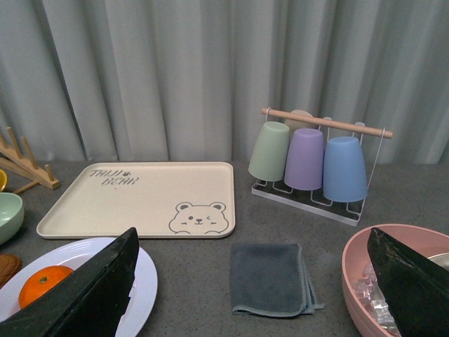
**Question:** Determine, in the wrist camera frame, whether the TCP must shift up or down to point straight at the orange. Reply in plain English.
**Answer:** Judging by the wrist camera, the tool tip reaches alignment with the orange by moving down.

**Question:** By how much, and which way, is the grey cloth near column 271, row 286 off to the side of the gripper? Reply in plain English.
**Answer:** Laterally, the grey cloth lies away from the gripper tips by 62 mm to the right.

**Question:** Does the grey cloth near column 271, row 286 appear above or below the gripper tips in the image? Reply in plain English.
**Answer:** In the image, the grey cloth near column 271, row 286 is below the gripper tips.

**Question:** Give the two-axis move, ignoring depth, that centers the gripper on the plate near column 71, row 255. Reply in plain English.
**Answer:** The lateral and vertical move bringing the gripper in line with the plate near column 71, row 255 is 255 mm to the left and 269 mm down.

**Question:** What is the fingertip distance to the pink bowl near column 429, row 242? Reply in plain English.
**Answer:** Distance from the claw tips to the pink bowl is estimated at 412 mm.

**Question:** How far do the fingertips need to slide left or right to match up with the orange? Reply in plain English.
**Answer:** In the left-right direction, the orange is displaced from the claw by 241 mm to the left.

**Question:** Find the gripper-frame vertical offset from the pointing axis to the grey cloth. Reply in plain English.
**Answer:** In tool coordinates, the vertical delta from the gripper's pointing axis to the grey cloth is 288 mm down.

